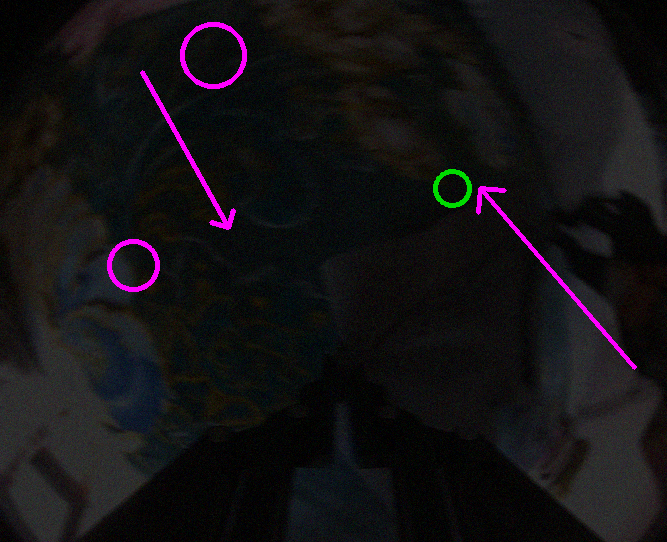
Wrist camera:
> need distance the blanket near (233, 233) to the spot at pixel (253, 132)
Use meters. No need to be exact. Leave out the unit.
0.07
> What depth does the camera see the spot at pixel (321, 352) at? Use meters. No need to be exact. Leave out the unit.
0.18
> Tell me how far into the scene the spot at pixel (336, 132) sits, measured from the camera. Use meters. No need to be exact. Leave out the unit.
0.17
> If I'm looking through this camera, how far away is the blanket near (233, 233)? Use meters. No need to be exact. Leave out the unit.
0.15
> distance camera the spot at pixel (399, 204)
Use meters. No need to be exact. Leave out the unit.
0.20
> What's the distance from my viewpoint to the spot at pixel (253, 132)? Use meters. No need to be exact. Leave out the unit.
0.14
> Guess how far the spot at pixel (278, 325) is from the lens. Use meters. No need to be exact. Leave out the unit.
0.16
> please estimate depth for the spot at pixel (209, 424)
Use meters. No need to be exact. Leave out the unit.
0.14
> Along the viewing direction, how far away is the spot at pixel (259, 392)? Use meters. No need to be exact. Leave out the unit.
0.16
